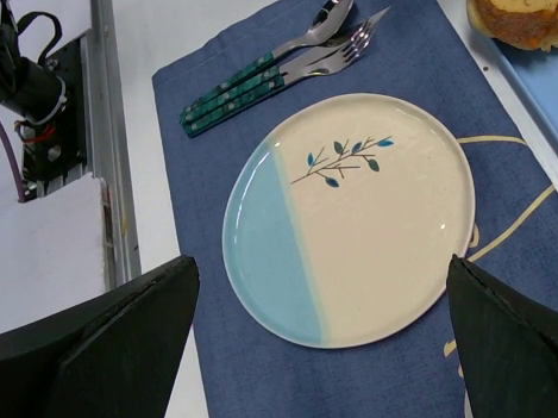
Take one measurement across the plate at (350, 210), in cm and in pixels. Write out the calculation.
Physical span ~ 20.6 cm
Opposite edges: (282, 338), (413, 105)
Span in pixels = sqrt((413 - 282)**2 + (338 - 105)**2) = 267 px
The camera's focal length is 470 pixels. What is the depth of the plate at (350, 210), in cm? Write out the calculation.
Depth = focal length * physical span / span in pixels = 470 * 20.6 / 267 = 36.3 cm
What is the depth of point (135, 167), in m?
0.493
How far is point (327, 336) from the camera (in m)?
0.338
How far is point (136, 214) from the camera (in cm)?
46.8
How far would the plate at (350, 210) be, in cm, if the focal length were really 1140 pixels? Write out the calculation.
Depth = focal length * physical span / span in pixels = 1140 * 20.6 / 267 = 88.0 cm
